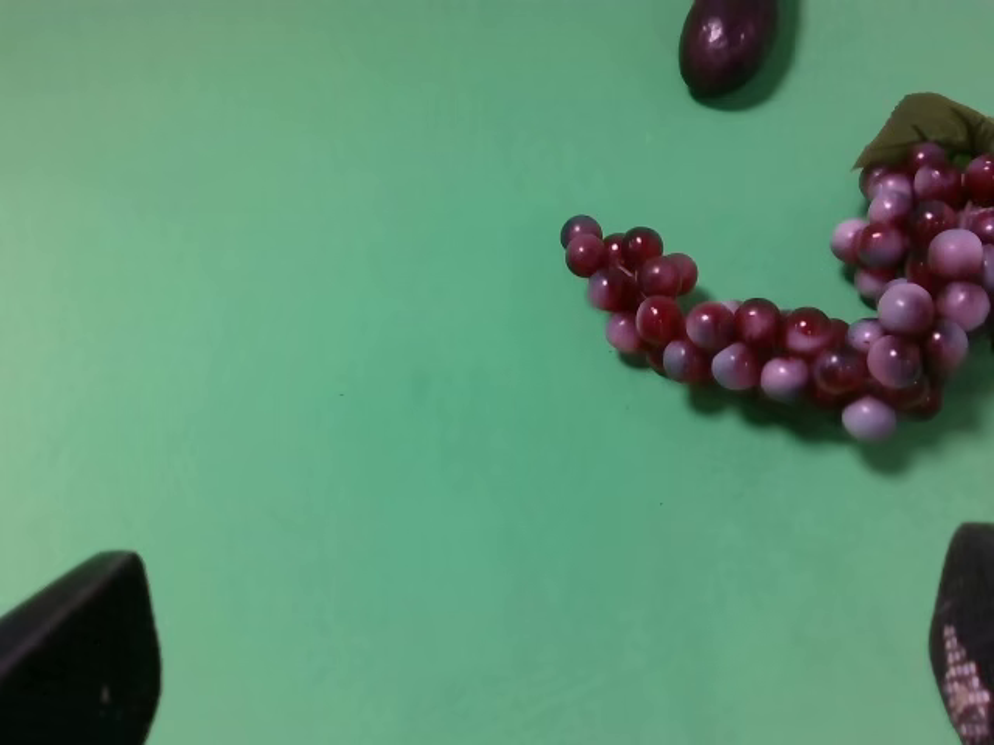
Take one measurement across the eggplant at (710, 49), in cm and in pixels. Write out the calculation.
Real span ≈ 4.0 cm
Endpoints: (679, 49), (768, 49)
Apparent span = 768 - 679 = 89 px
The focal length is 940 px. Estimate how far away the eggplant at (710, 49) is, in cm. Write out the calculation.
Distance = focal length · real span / apparent span = 940 · 4.0 / 89 = 42.2 cm
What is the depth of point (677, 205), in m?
0.411
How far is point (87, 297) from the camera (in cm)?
40.6
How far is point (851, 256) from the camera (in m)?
0.374
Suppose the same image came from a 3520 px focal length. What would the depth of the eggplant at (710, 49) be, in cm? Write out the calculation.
Distance = focal length · real span / apparent span = 3520 · 4.0 / 89 = 158.2 cm
